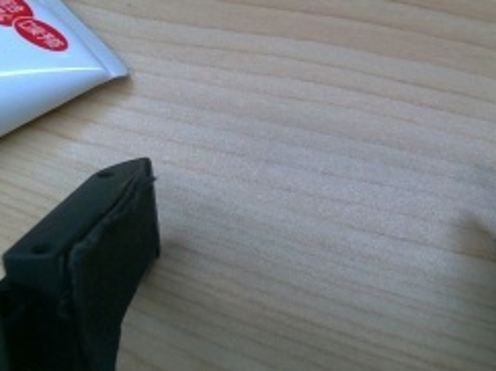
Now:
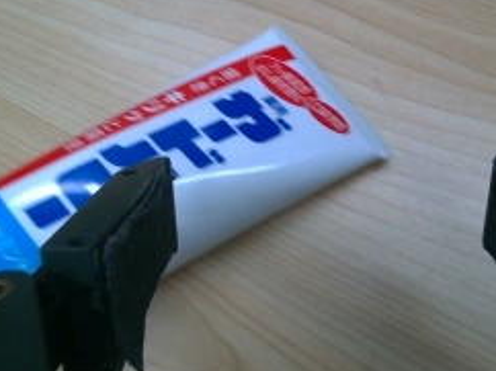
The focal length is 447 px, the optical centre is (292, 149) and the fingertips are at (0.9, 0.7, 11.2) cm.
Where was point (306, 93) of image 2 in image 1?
[17, 12]
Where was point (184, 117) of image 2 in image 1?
out of view
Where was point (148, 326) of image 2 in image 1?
out of view
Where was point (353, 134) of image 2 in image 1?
[72, 51]
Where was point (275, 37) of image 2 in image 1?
out of view
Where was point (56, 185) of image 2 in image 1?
out of view
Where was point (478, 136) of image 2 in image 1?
[238, 48]
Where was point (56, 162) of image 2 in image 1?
out of view
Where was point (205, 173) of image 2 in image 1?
out of view
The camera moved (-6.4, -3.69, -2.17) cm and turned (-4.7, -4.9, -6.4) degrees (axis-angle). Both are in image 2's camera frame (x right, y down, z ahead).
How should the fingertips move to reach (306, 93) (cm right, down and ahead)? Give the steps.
In image 1: (17, 12)
Lens distortion: small
Corrected for the turn = (17, 12) rotated by (4.7, 4.9, 6.4) degrees = (78, -49)
Shift in x = 78 - 306 = -228 px
Pixels from centre = 78 - 292 = -214 px
Depth = (focal length * move right - pixels from centre * move ahead) / shift = (447 * (-6.4) - (-214) * (-2.17)) / (-228) = (-2860.8 - 464.38) / (-228) = -3325.18 / (-228) = 14.6 cm
Right of the camera = (x - centre x) * depth / focal length = (306 - 292) * 14.6 / 447 = 0.5 cm
Down from the camera = (y - centre y) * depth / focal length = (93 - 149) * 14.6 / 447 = -1.8 cm
From the fingertips = (right, down, depth) - fingertips = (0.5, -1.8, 14.6) - (0.9, 0.7, 11.2) = (-0.4, -2.5, 3.4) cm
Between the fingers? no
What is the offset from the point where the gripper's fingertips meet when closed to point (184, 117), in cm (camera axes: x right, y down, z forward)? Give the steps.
In image 1: out of view, so can't triangulate
Depth by eye: about 13.2 cm
Right of the camera = (x - centre x) * depth / focal length = (184 - 292) * 13.2 / 447 = -3.2 cm
Down from the camera = (y - centre y) * depth / focal length = (117 - 149) * 13.2 / 447 = -0.9 cm
From the fingertips = (right, down, depth) - fingertips = (-3.2, -0.9, 13.2) - (0.9, 0.7, 11.2) = (-4.1, -1.6, 2.0) cm
Between the fingers? no
